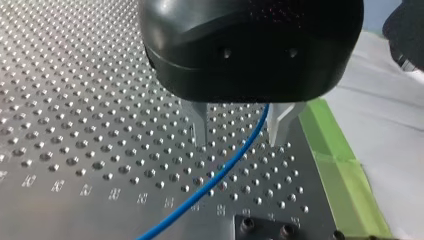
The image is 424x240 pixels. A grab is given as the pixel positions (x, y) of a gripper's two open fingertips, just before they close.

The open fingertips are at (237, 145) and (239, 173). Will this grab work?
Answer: No

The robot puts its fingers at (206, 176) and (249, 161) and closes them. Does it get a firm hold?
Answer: No

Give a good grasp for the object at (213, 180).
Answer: [[211, 163], [239, 181]]

